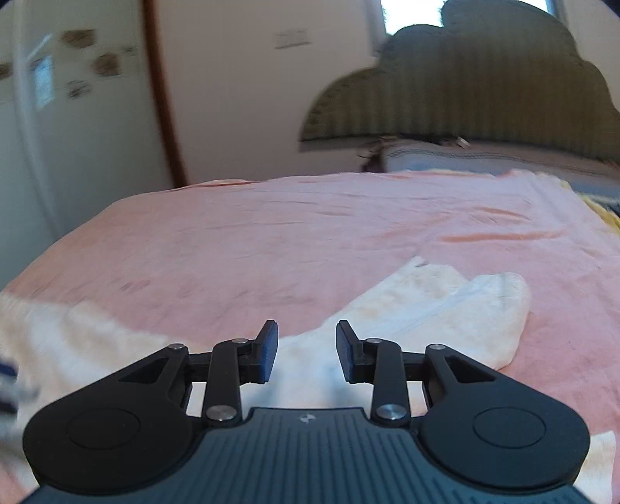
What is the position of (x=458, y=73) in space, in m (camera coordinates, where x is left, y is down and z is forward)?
(-0.657, -0.839, 0.967)

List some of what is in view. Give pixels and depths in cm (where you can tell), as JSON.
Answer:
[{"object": "green padded headboard", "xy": [464, 88], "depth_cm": 100.1}, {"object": "wardrobe", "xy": [57, 135]}, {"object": "bedspread", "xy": [272, 240], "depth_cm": 41.8}]

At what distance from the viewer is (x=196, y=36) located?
118.3 cm

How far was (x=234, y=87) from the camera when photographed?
1.355 metres

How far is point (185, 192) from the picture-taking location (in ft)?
2.235

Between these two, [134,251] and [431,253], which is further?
[134,251]

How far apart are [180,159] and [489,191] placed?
1.768 meters

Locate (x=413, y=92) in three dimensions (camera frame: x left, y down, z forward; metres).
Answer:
(-0.466, -0.769, 1.104)

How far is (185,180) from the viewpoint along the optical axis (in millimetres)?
1740

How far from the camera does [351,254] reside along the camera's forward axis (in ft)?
1.191

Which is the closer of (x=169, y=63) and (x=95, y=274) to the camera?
(x=95, y=274)

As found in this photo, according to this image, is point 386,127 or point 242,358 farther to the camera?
point 386,127

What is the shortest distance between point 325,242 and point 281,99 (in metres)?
1.266

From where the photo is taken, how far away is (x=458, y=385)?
0.063 meters

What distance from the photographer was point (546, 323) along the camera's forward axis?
0.213 m

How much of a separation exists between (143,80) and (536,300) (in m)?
1.889

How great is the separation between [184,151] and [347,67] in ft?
3.631

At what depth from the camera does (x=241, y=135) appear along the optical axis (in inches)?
59.32
